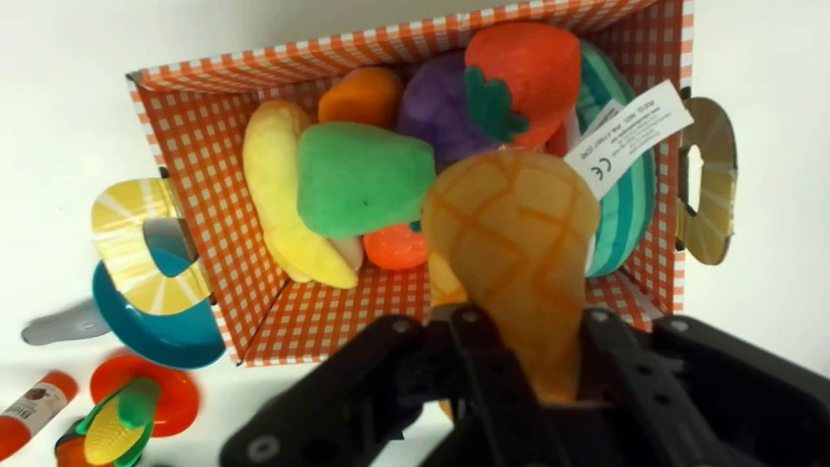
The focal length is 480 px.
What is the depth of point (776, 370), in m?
0.106
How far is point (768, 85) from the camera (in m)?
0.314
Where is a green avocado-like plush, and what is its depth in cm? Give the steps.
Position in the image: (364, 166)
Opposite edges: (366, 125), (366, 233)
Span in the image = 233 − 125 = 108 px
Physical span ≈ 5.6 cm
Depth = focal length × physical span ÷ span in the image = 480 × 5.6 ÷ 108 = 24.9 cm
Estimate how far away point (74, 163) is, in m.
0.365
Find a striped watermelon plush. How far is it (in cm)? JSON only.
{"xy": [626, 203], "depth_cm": 23.4}
